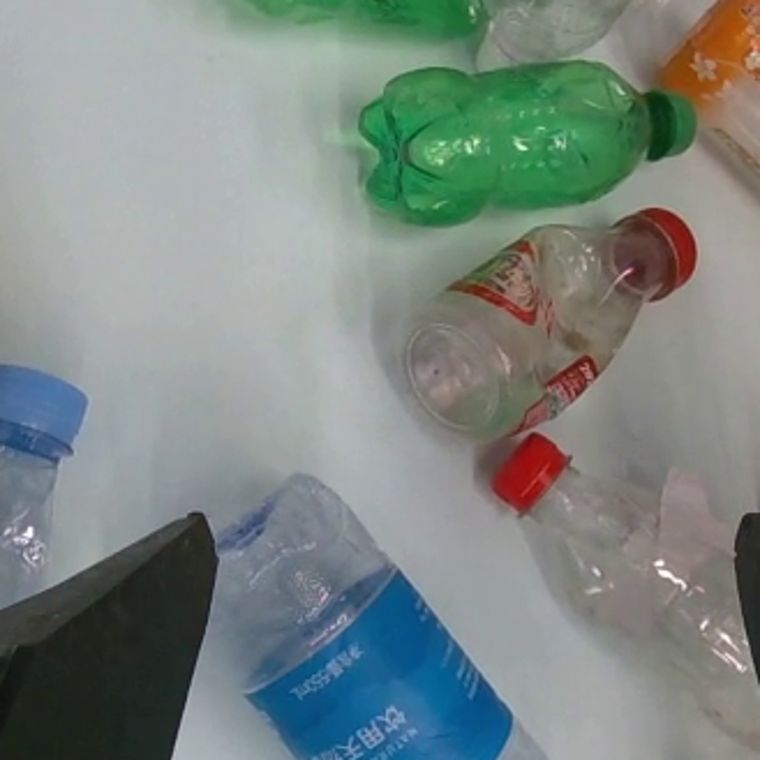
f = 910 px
<question>From the camera's view, the space between the blue-labelled bottle at <373, 694> and the blue cap at <15, 393> lies on which side of the blue cap at <15, 393>, left or right?
[A] right
[B] left</question>
<answer>[A] right</answer>
<question>Once the photo is flipped left to right, which side of the frame holds the blue cap at <15, 393>, left or right?
[A] right
[B] left</question>
<answer>[A] right</answer>
